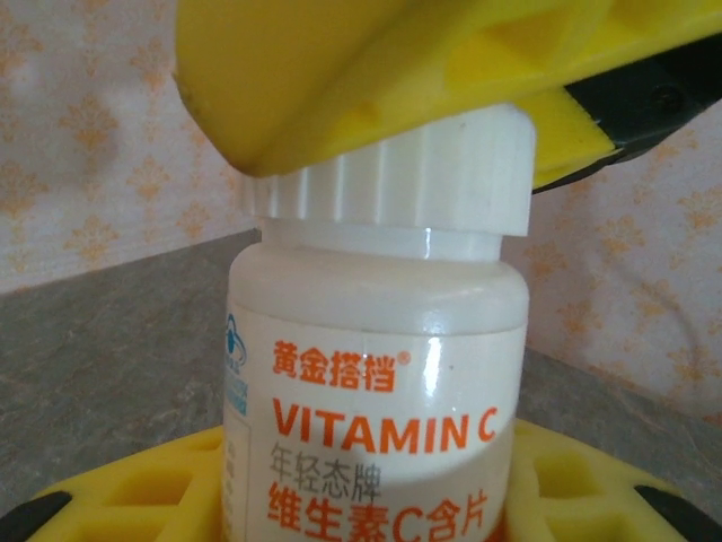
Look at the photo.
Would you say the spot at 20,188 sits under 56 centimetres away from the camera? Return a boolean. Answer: true
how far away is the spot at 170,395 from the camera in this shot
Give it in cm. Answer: I'd estimate 35.0 centimetres.
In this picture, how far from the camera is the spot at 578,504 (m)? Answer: Roughly 0.058 metres.
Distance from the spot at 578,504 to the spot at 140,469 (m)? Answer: approx 0.063 metres
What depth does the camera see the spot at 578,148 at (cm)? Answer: 8.5 centimetres, roughly.
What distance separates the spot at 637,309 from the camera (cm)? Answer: I'd estimate 57.0 centimetres.
